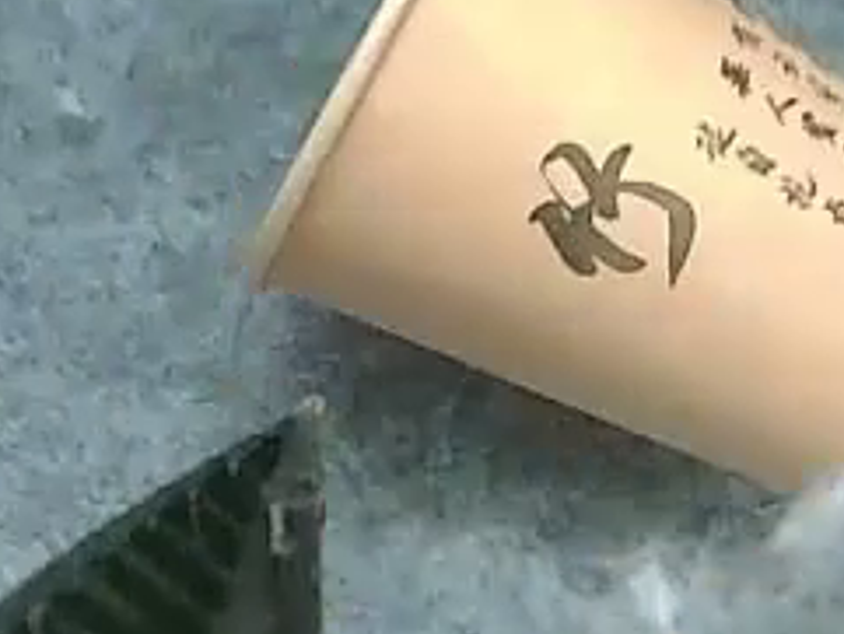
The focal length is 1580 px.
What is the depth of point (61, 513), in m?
0.287
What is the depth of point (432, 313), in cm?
20.5
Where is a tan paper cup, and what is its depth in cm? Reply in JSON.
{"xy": [576, 176], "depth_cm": 19.2}
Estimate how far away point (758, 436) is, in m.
0.212
